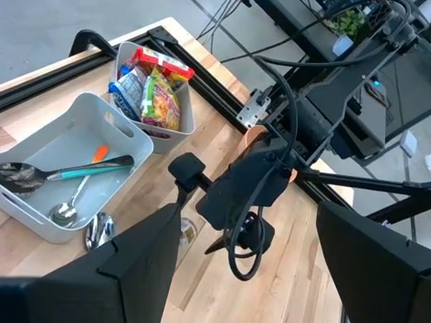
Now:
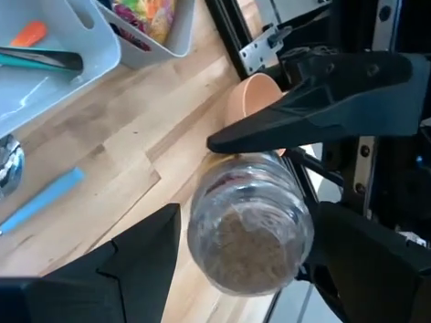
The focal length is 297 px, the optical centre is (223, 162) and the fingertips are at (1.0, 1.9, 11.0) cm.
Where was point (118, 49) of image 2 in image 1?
[151, 144]
